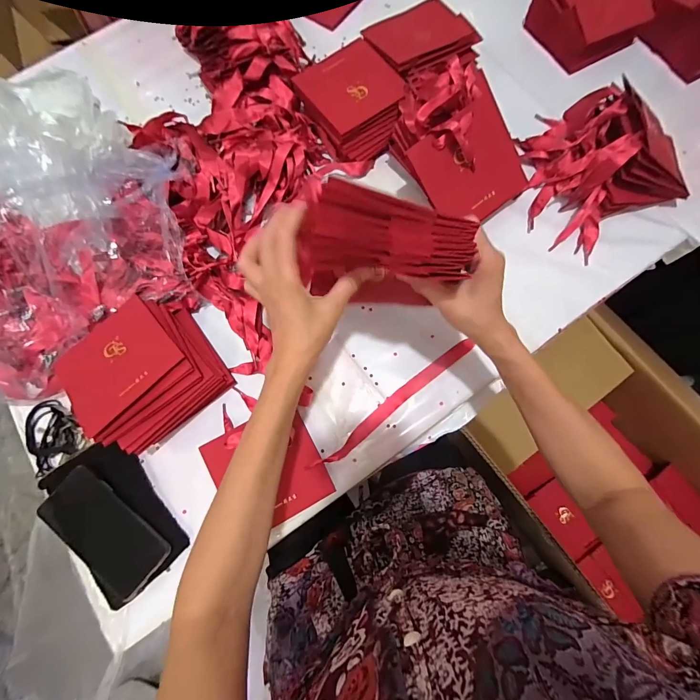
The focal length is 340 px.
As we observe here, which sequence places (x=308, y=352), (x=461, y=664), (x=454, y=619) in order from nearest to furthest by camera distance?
(x=461, y=664), (x=454, y=619), (x=308, y=352)

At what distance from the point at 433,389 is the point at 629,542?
9.83 inches

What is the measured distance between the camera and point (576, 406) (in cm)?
34.8

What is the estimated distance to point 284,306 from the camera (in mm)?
309

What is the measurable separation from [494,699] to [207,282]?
1.724 ft

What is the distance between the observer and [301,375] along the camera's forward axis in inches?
12.61

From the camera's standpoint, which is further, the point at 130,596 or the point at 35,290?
the point at 35,290

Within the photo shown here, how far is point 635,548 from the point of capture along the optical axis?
0.30 m

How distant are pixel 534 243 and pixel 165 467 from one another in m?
0.64

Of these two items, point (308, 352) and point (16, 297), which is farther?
point (16, 297)

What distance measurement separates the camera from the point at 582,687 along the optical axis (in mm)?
180

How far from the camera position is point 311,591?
1.481 feet

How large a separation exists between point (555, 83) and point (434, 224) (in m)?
0.67

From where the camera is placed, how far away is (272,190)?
53.1 centimetres

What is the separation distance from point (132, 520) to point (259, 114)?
63.9cm

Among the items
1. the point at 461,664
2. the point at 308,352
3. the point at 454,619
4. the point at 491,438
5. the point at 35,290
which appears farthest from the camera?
the point at 491,438

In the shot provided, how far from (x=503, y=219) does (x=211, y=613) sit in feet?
1.99

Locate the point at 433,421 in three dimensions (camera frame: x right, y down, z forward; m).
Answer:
(0.119, 0.102, 0.480)

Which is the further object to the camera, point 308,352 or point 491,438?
point 491,438

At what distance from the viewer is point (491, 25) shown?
70.5 cm

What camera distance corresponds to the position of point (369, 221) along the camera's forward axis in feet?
0.94

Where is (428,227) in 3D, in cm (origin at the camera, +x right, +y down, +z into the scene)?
(6.5, -10.2, 28.1)

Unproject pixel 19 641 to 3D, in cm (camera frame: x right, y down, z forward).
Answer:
(-45.8, 40.5, 46.8)
